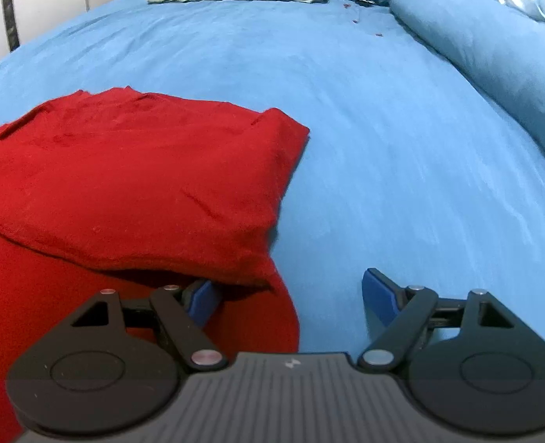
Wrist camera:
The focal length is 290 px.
Let me know the depth of the point at (245, 108).
A: 12.0 cm
B: 24.7 cm
Answer: B
Find the depth of the point at (123, 77).
A: 31.5 cm
B: 67.8 cm
Answer: A
Estimate depth: the point at (393, 266).
A: 3.6 cm
B: 15.5 cm
C: 7.5 cm
Answer: B
does the point at (275, 317) exceed 5.5 cm in distance from the camera
A: No
B: Yes
Answer: B
Which one is farther, camera-wise: the point at (326, 174) or the point at (272, 289)?
A: the point at (272, 289)
B: the point at (326, 174)
Answer: B
Please tell me the depth of the point at (136, 110) as seen from the camera.
A: 13.5 cm
B: 7.3 cm
C: 25.0 cm
Answer: C
How far is the point at (245, 108) away from the point at (123, 77)?
A: 43.9 cm
B: 20.9 cm
Answer: B
